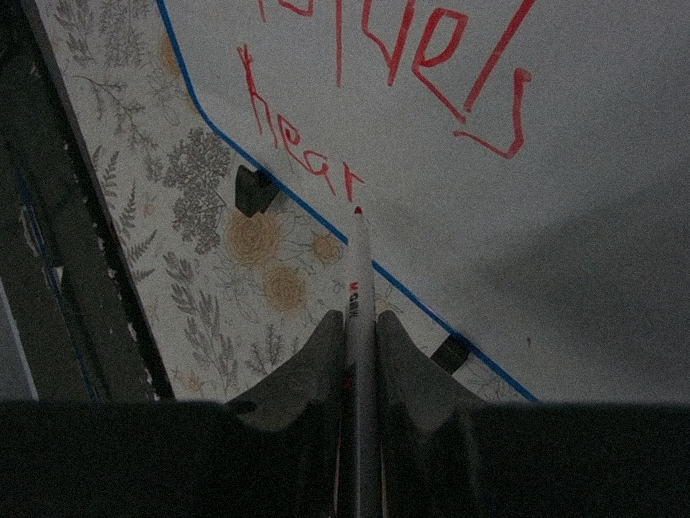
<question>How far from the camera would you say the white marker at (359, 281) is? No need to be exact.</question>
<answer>about 154 millimetres</answer>
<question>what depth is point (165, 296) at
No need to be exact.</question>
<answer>about 335 millimetres</answer>
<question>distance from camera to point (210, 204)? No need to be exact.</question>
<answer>about 318 millimetres</answer>
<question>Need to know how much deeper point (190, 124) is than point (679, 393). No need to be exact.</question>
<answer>about 190 millimetres</answer>
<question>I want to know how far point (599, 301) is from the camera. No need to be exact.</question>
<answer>about 137 millimetres</answer>
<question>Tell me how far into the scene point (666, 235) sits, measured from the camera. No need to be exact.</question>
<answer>about 106 millimetres</answer>
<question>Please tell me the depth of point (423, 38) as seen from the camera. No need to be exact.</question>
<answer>about 124 millimetres</answer>
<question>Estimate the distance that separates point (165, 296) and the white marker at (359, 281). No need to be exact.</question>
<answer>about 225 millimetres</answer>
